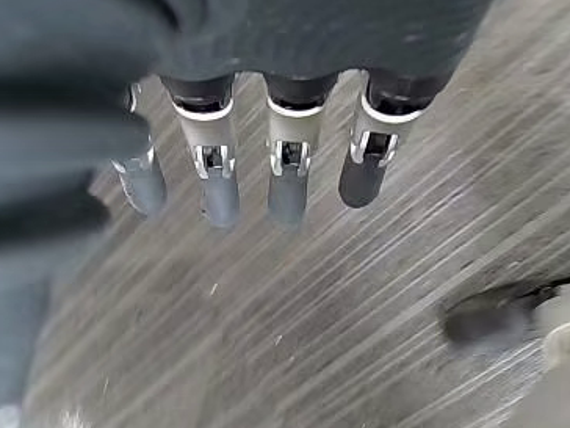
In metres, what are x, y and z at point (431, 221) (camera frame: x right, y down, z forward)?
(0.170, 0.012, 0.596)

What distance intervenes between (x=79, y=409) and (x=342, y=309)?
1.613 ft

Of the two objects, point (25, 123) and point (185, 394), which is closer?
point (25, 123)

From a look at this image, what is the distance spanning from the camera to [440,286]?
0.587 m

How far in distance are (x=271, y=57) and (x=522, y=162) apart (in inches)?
21.00

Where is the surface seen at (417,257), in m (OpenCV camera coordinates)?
(0.157, 0.055, 0.599)

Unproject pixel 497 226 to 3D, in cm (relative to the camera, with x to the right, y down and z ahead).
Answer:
(23.4, 1.7, 57.1)

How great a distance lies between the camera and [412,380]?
1.936ft

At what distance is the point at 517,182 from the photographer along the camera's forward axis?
56.7 cm

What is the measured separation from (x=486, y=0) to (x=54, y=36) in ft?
0.243

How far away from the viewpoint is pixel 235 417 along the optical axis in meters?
0.672

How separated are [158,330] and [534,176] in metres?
0.532

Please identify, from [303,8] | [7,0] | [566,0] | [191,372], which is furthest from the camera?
[191,372]

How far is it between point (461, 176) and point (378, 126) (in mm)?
462

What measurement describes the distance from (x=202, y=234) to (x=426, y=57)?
0.622m

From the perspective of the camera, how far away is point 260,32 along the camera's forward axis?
9.0 cm

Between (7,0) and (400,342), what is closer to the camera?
(7,0)

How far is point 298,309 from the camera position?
2.130ft

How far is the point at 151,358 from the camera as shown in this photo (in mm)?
729

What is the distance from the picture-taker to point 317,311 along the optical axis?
0.640m

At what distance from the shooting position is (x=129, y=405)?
74.0cm

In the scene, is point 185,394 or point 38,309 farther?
point 185,394

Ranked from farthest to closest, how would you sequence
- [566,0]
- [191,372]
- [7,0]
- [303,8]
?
[191,372], [566,0], [303,8], [7,0]
